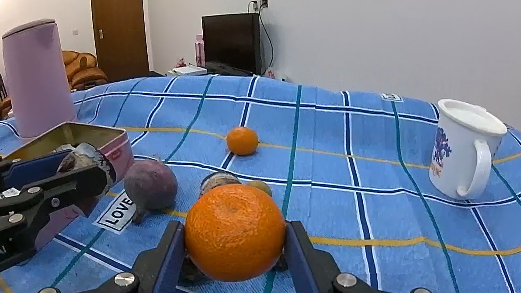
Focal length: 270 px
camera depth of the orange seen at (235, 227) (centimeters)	10.5
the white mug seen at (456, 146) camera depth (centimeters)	21.6
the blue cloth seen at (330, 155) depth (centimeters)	33.3
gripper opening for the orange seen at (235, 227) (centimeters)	4.2
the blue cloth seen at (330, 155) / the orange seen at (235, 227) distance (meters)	0.262
